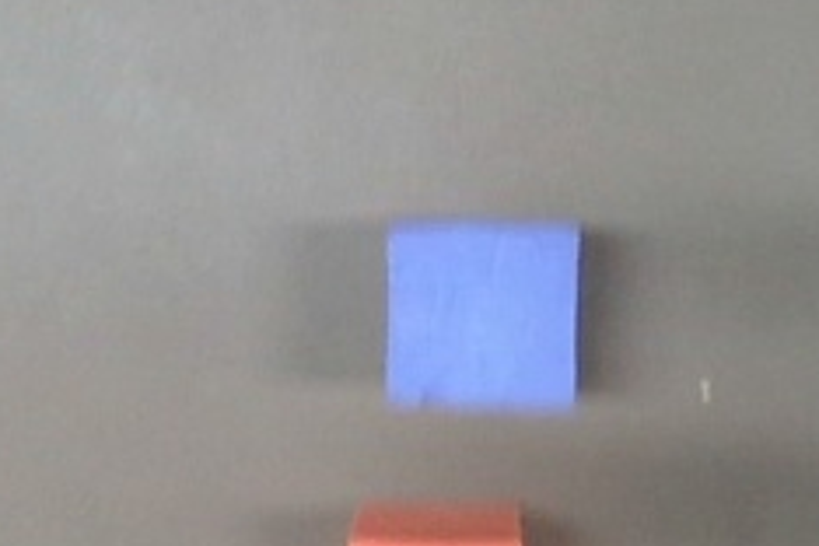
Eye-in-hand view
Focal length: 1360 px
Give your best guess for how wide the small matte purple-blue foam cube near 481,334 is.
The real width of the small matte purple-blue foam cube near 481,334 is roughly 60 millimeters.

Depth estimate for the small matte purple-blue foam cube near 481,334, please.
From the lens, the small matte purple-blue foam cube near 481,334 is about 438 millimeters away.

